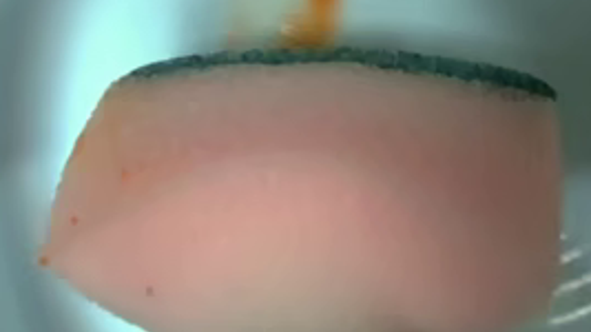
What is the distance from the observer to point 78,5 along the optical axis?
0.351 feet

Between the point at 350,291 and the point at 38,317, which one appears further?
the point at 38,317

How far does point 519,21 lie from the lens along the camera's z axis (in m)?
0.110

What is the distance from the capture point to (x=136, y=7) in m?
0.107

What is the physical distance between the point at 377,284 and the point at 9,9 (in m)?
0.069

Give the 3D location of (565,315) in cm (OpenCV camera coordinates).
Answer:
(5.1, 2.8, 13.6)

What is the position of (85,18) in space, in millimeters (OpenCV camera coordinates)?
(-32, -22, 108)

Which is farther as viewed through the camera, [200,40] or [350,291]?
[200,40]

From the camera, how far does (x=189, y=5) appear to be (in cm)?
10.7

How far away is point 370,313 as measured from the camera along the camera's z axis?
0.078 m

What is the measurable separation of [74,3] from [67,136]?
0.022 meters

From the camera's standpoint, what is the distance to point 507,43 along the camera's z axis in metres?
0.112

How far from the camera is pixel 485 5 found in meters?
0.109

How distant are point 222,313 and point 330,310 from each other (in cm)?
1.2

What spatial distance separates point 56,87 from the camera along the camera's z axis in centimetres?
11.2

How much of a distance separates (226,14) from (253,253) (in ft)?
0.140

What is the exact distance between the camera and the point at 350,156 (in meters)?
0.078

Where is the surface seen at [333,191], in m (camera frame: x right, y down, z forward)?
(0.004, 0.003, 0.078)

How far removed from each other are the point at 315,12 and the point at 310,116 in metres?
0.034
